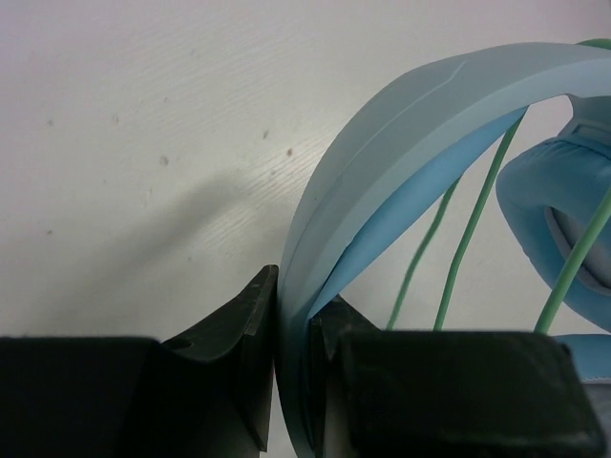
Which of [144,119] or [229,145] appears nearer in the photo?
[144,119]

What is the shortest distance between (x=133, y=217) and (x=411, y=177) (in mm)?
254

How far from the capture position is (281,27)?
0.336m

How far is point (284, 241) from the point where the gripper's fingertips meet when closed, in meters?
0.190

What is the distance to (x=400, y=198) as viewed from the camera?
0.101 meters

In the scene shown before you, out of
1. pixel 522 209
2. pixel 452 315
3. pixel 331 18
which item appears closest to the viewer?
pixel 522 209

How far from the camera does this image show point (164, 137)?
0.302 metres

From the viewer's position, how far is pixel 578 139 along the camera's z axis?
0.467 feet

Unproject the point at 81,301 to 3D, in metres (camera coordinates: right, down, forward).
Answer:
(-0.172, 0.051, 0.281)

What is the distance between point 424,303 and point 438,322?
25 mm

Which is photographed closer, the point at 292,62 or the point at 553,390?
the point at 553,390

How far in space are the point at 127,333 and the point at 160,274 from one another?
52mm

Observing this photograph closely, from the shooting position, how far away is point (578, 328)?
18.88 inches

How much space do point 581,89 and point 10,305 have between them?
342 millimetres

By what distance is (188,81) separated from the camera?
12.12 inches

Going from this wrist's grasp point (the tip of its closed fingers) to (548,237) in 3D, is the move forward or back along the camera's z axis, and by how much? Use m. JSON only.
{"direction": "forward", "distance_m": 0.025}

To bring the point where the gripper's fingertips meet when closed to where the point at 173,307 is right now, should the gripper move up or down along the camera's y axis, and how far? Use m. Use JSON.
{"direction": "down", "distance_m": 0.044}

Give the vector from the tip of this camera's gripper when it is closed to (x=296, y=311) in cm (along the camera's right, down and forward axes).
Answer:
(0.3, 0.4, -5.2)

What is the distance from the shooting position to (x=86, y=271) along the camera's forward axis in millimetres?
282

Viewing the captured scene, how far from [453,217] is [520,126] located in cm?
15.2

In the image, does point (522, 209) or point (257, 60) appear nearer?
point (522, 209)

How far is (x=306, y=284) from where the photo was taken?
0.097m

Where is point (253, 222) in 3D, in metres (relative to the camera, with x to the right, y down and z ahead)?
(-0.048, -0.010, 0.328)

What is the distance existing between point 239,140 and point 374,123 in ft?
0.762

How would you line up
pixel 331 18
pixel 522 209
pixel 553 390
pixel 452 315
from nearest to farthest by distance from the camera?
pixel 553 390 < pixel 522 209 < pixel 331 18 < pixel 452 315

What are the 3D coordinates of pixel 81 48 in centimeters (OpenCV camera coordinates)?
(-17.2, -14.1, 28.0)

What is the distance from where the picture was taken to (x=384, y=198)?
94 mm
